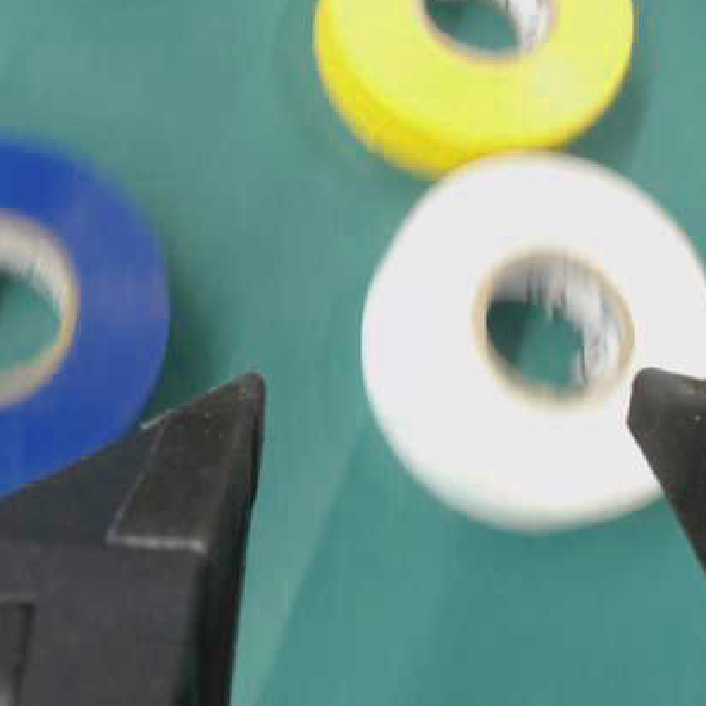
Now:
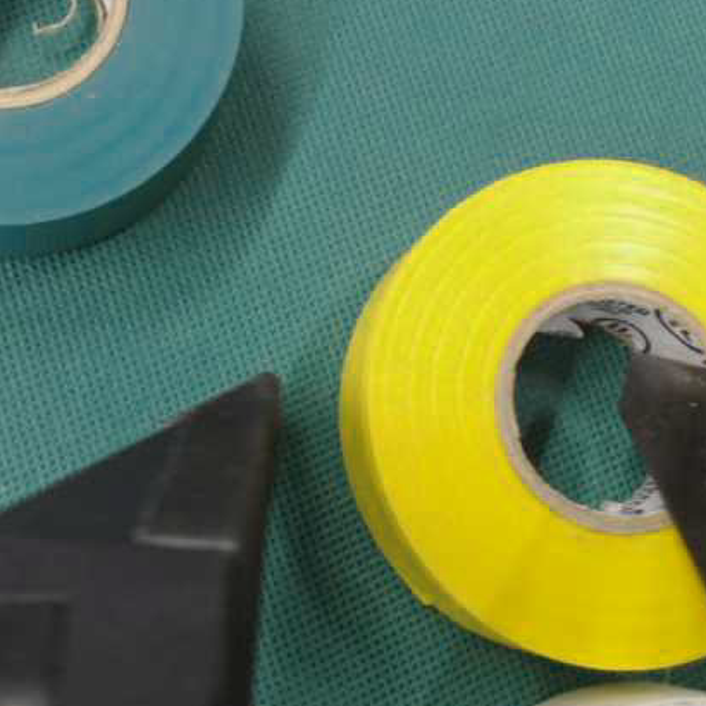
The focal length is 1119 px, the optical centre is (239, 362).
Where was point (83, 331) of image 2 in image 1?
[159, 1]
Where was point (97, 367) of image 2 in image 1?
[168, 21]
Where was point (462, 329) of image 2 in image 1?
out of view
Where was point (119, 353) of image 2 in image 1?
[181, 14]
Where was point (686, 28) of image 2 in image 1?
out of view
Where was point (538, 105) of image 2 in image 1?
out of view
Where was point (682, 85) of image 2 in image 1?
out of view
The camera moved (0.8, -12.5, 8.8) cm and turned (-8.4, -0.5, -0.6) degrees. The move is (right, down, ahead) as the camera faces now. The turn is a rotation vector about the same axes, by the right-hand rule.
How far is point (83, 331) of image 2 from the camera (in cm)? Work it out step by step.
Match in image 1: (159, 1)
Lens distortion: small
With the camera's turn undone = (159, 1) rotated by (8.4, 0.5, 0.6) degrees = (169, -191)
Disparity in y = -191 − 331 = -522 px
Pixels from centre = -191 − 362 = -553 px
Depth = (focal length × move down − pixels from centre × move ahead) / disparity = (1119 × (-12.5) − (-553) × 8.8) / (-522) = (-13987.5 − (-4866.4)) / (-522) = -9121.1 / (-522) = 17.5 cm
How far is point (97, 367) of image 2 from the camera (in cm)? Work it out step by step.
Match in image 1: (168, 21)
Lens distortion: small
With the camera's turn undone = (168, 21) rotated by (8.4, 0.5, 0.6) degrees = (179, -169)
Disparity in y = -169 − 367 = -536 px
Pixels from centre = -169 − 362 = -531 px
Depth = (focal length × move down − pixels from centre × move ahead) / disparity = (1119 × (-12.5) − (-531) × 8.8) / (-536) = (-13987.5 − (-4672.8)) / (-536) = -9314.7 / (-536) = 17.4 cm
